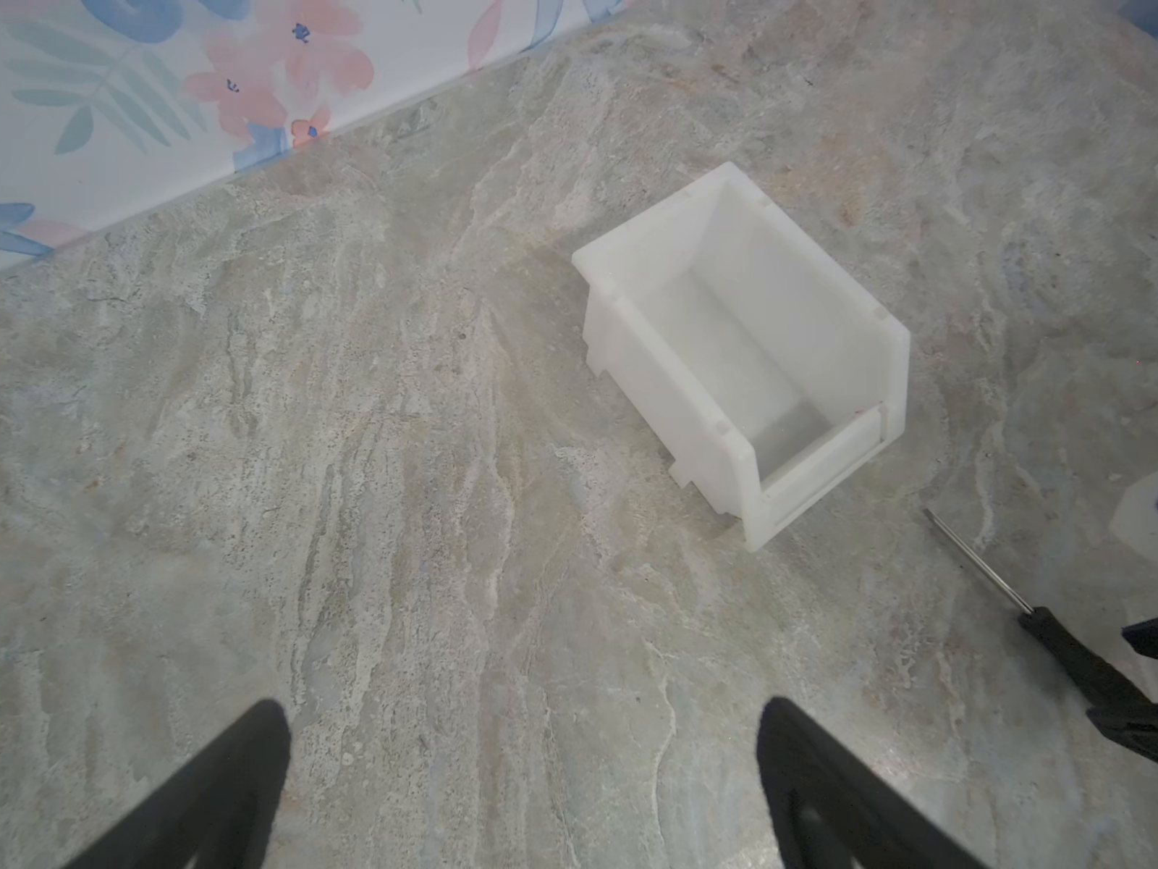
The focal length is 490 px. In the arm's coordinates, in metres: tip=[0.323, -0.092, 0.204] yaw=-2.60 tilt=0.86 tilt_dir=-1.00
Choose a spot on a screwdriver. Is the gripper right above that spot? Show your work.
Screwdriver: pixel (1072, 654)
Where the gripper would land: (538, 673)
Offset right in the picture ≈ 0.285 m
Offset up in the picture ≈ 0.007 m
Picture right, in the arm's axes = (cos(yaw), sin(yaw)) = (cos(-2.60), sin(-2.60)) = (-0.857, -0.516)
Picture up, in the arm's axes = (-sin(yaw), cos(yaw)) = (0.516, -0.857)
Move = offset right · picture right + offset up · picture up = 0.285 · (-0.857, -0.516) + 0.007 · (0.516, -0.857) = (-0.241, -0.153) m
Goal = tip + move = (0.323, -0.092) + (-0.241, -0.153) = (0.082, -0.245) m
Length of the move = √((-0.241)² + (-0.153)²) = 0.285 m
Lined up (within 0.02 m)? 0.285 ≥ 0.02, so no
